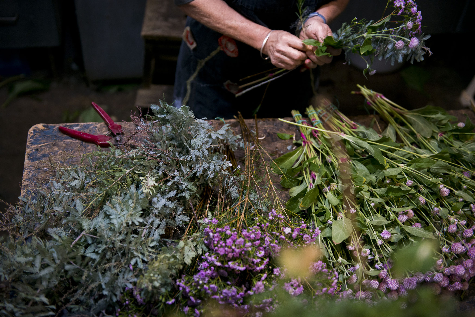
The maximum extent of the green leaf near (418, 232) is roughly seven centimetres.
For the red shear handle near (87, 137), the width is two centimetres.
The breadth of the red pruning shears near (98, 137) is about ten centimetres.
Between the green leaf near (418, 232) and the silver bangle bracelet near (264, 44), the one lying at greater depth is the silver bangle bracelet.
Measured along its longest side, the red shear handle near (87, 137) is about twelve centimetres.
